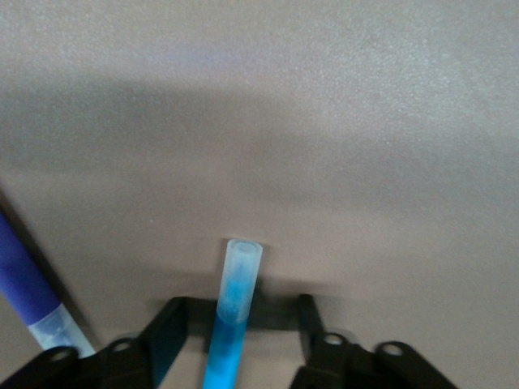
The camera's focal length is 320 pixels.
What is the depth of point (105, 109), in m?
0.125
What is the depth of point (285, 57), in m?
0.121
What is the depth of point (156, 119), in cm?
12.6
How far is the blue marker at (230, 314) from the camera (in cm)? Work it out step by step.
True size ~ 1.5 cm
Opposite edges: (215, 312), (247, 318)
Size in pixels = sqrt((247 - 215)**2 + (318 - 312)**2) = 33 px
Distance from the camera = focal length * true size / size in pixels = 320 * 1.5 / 33 = 14.5 cm
